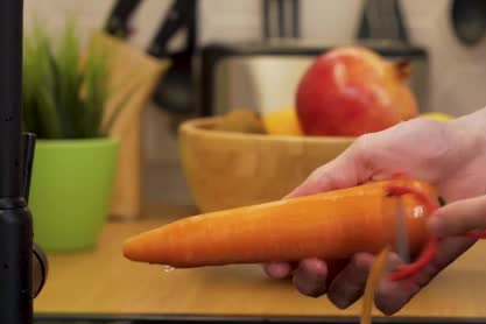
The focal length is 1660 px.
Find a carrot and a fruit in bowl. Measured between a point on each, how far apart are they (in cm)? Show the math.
Carrot: pixel (287, 230), depth ≈ 111.9 cm
Fruit in bowl: pixel (353, 93), depth ≈ 149.6 cm
Offset across the image ≈ 12.4 cm
Depth offset = 149.6 - 111.9 = 37.7 cm
Total distance = sqrt(offset across the image^2 + depth offset^2) = sqrt(12.4^2 + 37.7^2) = 39.7 cm
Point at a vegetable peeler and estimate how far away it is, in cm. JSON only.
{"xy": [435, 240], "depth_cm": 103.1}
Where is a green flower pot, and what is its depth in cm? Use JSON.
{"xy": [71, 191], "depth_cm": 160.5}
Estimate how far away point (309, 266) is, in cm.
113.1
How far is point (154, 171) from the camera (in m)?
2.036
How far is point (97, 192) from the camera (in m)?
1.635
